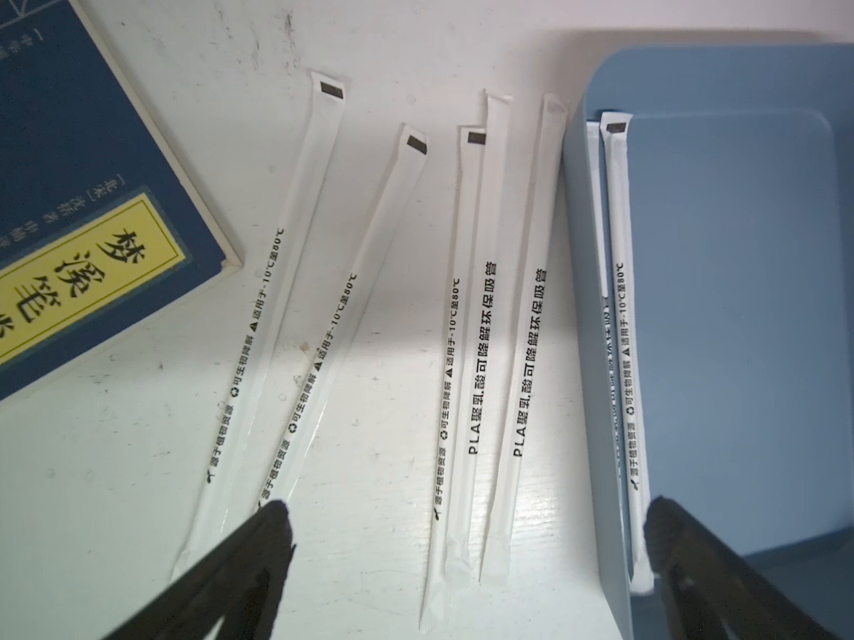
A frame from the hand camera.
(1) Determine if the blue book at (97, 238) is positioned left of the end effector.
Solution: Yes
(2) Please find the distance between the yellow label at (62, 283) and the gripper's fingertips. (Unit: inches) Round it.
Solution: 7in
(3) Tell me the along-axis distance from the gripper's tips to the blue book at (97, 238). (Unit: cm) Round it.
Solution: 8cm
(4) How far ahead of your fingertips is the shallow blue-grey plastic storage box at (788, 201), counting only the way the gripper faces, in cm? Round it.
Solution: 15cm
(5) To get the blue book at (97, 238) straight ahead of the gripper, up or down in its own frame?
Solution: Up
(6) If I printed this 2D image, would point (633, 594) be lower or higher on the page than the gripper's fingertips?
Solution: Lower
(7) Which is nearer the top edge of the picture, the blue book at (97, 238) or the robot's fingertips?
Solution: The blue book at (97, 238)
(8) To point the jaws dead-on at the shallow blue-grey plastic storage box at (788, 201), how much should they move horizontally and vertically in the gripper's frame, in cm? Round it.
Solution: Right 18cm, then up 5cm
